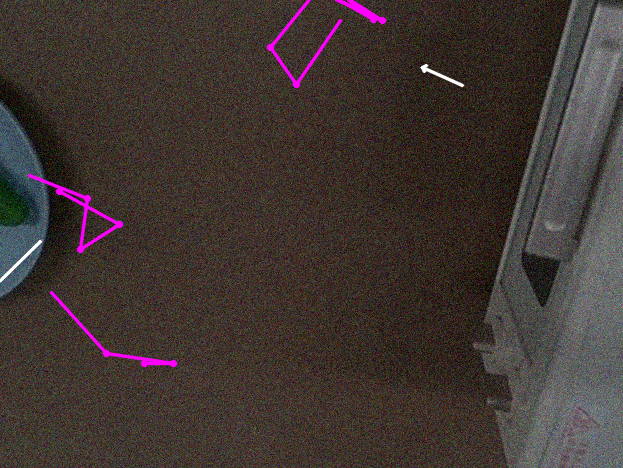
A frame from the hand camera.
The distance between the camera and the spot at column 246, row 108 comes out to 0.52 m.
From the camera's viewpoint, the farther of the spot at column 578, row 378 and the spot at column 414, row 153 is the spot at column 414, row 153.
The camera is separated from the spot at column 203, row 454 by 0.64 m.
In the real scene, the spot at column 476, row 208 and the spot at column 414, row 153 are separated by 0.07 m, point to point.
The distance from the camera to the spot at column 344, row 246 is 0.55 m.
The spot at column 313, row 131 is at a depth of 0.52 m.
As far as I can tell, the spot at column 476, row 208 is 0.53 m from the camera.
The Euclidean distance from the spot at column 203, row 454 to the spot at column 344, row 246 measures 0.27 m.
